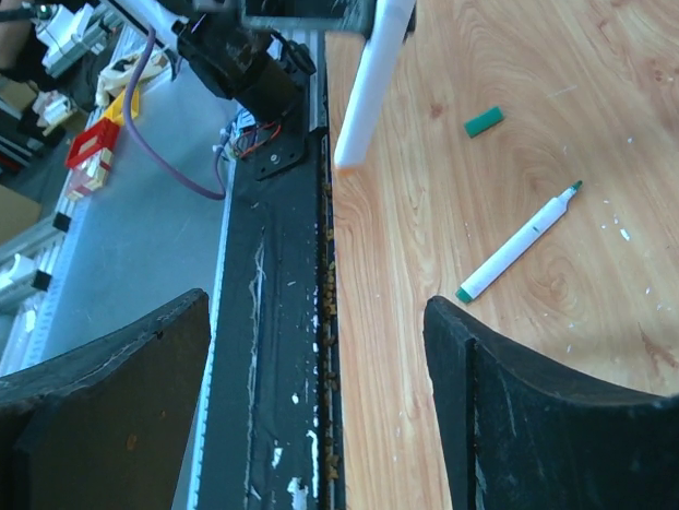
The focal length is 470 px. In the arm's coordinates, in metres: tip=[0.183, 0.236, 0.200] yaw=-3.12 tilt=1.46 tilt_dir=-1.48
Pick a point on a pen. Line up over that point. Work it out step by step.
Pen: at (552, 210)
Going straight down, the gripper lands at: (488, 416)
Gap right in the image ≈ 0.068 m
Gap up in the image ≈ 0.122 m
Image right, in the arm's axes = (cos(yaw), sin(yaw)) = (cos(-3.12), sin(-3.12)) = (-1.000, -0.022)
Image up, in the arm's axes = (-sin(yaw), cos(yaw)) = (0.022, -1.000)
Move = gap right * image right + gap up * image up = 0.068 * (-1.000, -0.022) + 0.122 * (0.022, -1.000) = (-0.065, -0.123) m
Target = tip + move = (0.183, 0.236) + (-0.065, -0.123) = (0.118, 0.113) m
Length of the move = sqrt((-0.065)^2 + (-0.123)^2) = 0.139 m
Already lined up (within 0.02 m)? 0.139 >= 0.02, so no
